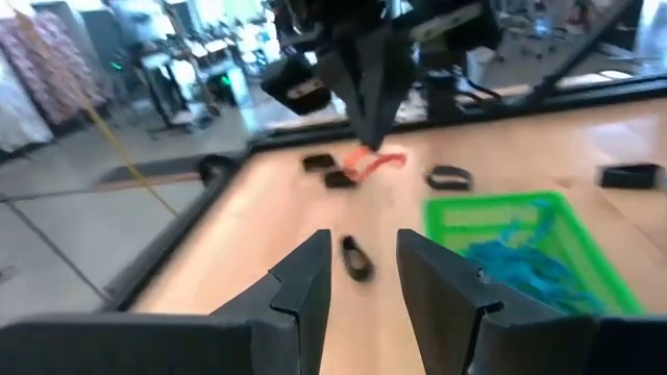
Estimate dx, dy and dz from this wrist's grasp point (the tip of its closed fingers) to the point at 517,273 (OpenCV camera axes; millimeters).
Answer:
(121, 41, 133)

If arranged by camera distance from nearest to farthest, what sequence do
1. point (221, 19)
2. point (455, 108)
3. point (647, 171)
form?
1. point (647, 171)
2. point (455, 108)
3. point (221, 19)

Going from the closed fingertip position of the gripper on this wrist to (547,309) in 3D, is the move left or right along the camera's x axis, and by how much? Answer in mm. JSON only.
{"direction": "right", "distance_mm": 28}

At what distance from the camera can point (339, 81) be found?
0.821ft

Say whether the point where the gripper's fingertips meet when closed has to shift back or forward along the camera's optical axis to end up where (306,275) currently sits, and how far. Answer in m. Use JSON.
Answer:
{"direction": "back", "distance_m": 0.037}

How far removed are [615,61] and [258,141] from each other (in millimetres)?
3611

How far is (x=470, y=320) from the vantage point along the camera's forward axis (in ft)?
0.207

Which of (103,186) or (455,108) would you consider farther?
(103,186)

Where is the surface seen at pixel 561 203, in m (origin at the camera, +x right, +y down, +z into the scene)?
(0.178, 0.010, 0.266)

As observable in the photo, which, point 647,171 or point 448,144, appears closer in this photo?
point 647,171

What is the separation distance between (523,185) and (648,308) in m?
0.183

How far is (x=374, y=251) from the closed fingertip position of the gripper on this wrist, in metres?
0.248

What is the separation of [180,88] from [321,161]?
436.9cm

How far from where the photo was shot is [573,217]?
0.249 m

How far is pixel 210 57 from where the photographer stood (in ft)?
14.313

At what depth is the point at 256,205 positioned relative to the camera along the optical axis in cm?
48.7

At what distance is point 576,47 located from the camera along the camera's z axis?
51.3cm

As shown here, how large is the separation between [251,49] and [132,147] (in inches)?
79.63

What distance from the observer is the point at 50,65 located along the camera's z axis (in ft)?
14.278

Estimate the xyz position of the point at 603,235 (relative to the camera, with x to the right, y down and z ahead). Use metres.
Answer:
(0.244, 0.041, 0.305)

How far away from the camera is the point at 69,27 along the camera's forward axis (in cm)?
419.7

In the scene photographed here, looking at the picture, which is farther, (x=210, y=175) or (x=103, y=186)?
(x=103, y=186)

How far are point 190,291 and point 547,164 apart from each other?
0.452 meters

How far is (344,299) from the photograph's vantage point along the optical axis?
0.304 meters

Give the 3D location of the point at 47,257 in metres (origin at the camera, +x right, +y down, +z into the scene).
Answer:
(-2.003, 0.465, 2.319)

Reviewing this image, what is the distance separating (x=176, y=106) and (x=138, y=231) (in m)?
2.429

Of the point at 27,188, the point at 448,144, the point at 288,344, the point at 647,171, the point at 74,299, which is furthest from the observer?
the point at 27,188
